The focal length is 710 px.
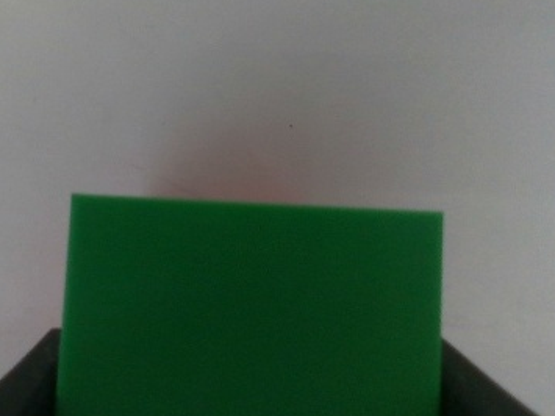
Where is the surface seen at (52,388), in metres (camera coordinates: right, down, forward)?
(-0.031, 0.025, 0.095)

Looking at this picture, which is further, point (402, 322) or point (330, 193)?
point (330, 193)

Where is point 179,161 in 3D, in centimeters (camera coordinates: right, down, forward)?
(-2.8, -1.3, 19.8)

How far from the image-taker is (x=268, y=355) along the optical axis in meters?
0.102

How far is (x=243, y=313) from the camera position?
0.336 feet

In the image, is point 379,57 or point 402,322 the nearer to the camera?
point 402,322

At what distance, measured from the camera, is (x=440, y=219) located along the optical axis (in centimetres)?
20.5

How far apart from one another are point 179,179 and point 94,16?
0.051 meters

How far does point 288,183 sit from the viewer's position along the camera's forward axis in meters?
0.202

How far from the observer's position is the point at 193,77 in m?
0.198

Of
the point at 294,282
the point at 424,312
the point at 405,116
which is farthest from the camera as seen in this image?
the point at 405,116

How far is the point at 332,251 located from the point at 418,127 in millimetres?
108

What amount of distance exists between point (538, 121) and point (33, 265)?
148 mm

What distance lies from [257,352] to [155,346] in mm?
15

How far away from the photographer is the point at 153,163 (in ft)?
0.648

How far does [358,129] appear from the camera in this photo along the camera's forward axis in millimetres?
204

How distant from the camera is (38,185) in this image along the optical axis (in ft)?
0.636

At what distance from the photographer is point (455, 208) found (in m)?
0.207

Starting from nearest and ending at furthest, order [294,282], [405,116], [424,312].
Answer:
[294,282]
[424,312]
[405,116]

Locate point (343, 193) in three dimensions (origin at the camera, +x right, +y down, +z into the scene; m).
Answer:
(0.018, -0.004, 0.204)

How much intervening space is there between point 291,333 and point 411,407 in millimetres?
20
